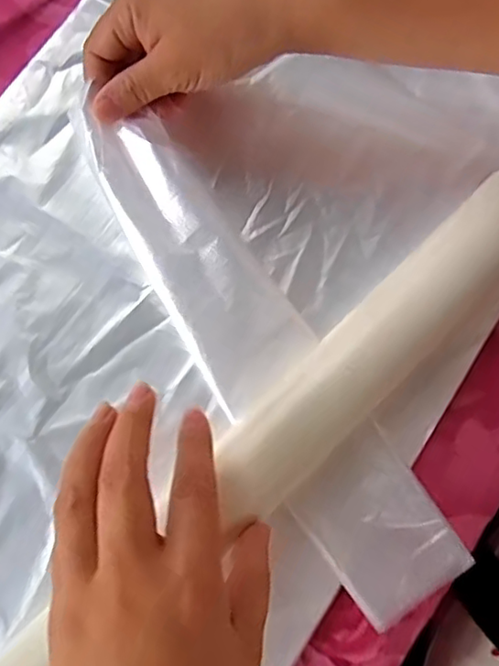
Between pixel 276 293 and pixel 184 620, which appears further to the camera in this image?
pixel 276 293

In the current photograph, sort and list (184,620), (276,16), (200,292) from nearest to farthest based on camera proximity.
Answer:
(184,620)
(276,16)
(200,292)

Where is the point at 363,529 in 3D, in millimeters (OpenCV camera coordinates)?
(52, 91, 300)

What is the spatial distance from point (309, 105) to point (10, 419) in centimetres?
24.3

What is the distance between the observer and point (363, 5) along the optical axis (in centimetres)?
25.8

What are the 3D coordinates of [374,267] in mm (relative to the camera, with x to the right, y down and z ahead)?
(67, -37, 332)

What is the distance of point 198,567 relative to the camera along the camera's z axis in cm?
20.8

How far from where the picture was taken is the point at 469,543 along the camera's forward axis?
12.36 inches

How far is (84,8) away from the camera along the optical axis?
341mm

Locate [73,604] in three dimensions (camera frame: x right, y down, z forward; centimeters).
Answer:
(-6.0, 9.1, 20.7)

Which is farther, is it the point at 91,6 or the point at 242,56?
the point at 91,6

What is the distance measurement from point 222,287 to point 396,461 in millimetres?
120

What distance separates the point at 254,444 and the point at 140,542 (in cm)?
8.6

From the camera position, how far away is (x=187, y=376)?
1.039ft

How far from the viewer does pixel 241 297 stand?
30.7 centimetres

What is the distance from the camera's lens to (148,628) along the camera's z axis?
0.643 ft

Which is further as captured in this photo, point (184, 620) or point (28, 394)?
point (28, 394)

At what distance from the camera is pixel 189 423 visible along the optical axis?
9.87 inches

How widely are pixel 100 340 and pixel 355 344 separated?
0.435 feet

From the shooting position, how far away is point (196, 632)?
203 millimetres

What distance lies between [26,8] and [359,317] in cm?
28.0

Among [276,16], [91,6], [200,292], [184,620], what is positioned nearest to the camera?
[184,620]

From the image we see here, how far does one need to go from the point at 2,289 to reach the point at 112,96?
4.75 inches
